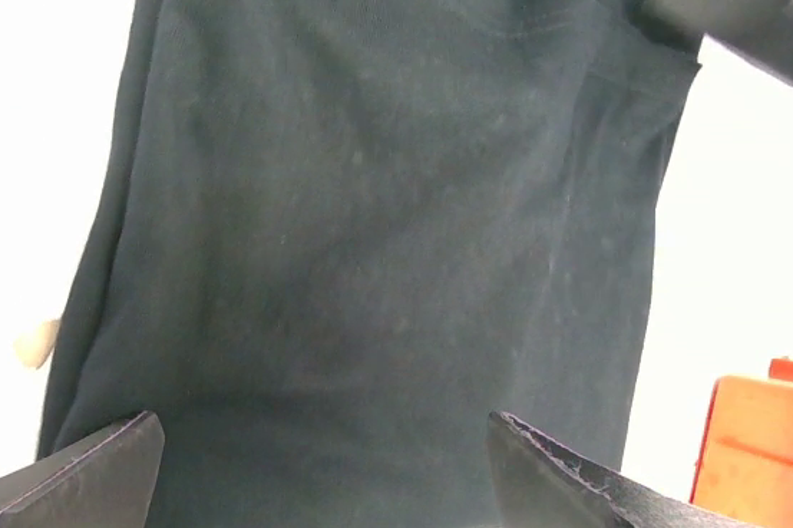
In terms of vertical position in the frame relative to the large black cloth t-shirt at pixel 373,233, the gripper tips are further down.
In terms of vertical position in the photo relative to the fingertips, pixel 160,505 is further down.
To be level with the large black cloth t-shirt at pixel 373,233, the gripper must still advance 2.1 in.
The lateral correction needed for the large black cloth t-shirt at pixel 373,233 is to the right.
